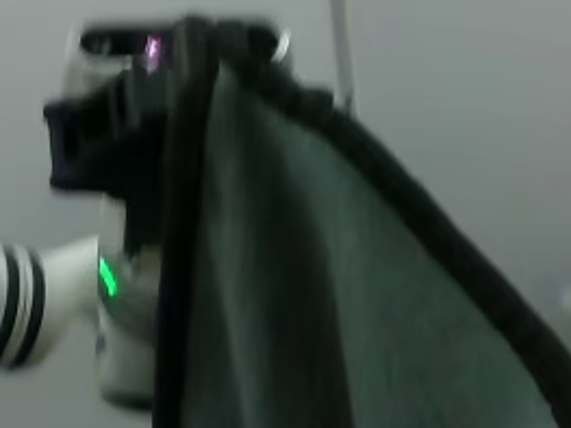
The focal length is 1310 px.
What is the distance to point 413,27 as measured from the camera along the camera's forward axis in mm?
781

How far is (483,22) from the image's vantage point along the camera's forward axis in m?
0.783

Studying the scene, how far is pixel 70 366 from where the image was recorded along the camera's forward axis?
813mm

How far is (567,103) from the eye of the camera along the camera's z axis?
2.617ft

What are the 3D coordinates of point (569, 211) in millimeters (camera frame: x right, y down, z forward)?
(177, -1, 814)

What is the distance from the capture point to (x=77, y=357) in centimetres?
81.2

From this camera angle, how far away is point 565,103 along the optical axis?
79.8 centimetres

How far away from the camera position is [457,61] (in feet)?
2.583

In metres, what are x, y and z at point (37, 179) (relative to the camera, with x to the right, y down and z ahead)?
(-0.147, -0.020, 0.792)

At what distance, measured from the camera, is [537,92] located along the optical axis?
0.795 m

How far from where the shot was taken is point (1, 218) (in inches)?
31.37
